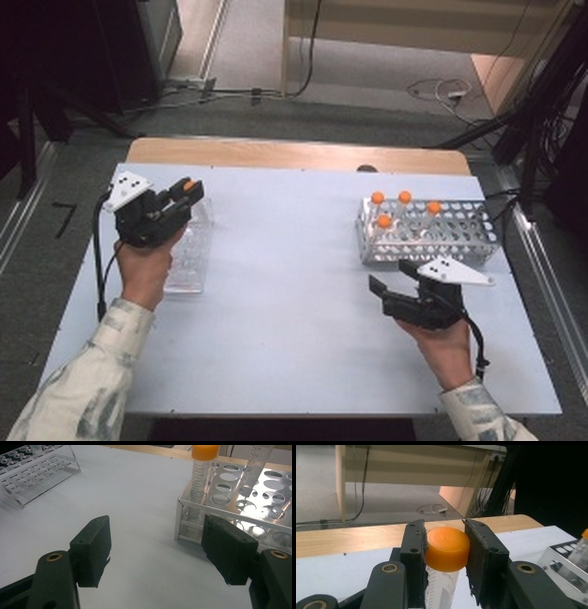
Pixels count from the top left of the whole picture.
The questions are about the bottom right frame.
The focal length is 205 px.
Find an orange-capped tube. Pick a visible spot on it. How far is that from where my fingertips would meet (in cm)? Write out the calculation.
Where the fingertips would meet: at (441, 537), depth ≈ 11.2 cm
Orange-capped tube: at (446, 550), depth ≈ 9.2 cm
Ahead = object depth - fingertip depth = 9.2 - 11.2 = -2.0 cm
Right of the fingertips ≈ 0.1 cm
Down from the fingertips ≈ 0.5 cm
Total distance = √(ahead² + right² + down²) = √((-2.0)² + 0.1² + 0.5²) = 2.1 cm
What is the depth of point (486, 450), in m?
1.652
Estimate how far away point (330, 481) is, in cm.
219.2
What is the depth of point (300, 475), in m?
2.160
